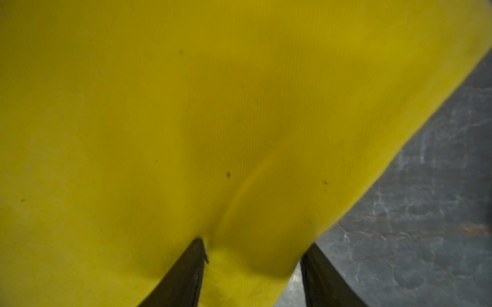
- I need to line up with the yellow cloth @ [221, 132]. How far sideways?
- 1.4 cm to the left
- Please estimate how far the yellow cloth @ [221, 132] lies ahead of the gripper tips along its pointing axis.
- Around 2.6 cm
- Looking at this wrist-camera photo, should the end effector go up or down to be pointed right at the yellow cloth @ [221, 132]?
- Up
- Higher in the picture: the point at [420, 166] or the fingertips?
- The point at [420, 166]
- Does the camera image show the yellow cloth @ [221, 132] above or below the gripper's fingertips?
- Above
